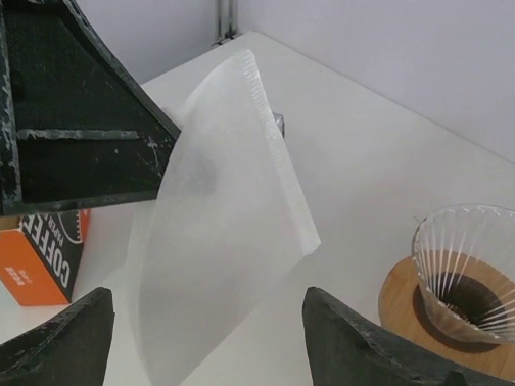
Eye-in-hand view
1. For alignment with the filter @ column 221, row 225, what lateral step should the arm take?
Close to 0.2 inches right.
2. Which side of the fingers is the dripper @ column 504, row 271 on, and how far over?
Approximately 7.2 inches right.
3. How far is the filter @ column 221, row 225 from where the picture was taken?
The filter @ column 221, row 225 sits about 7.0 inches away.
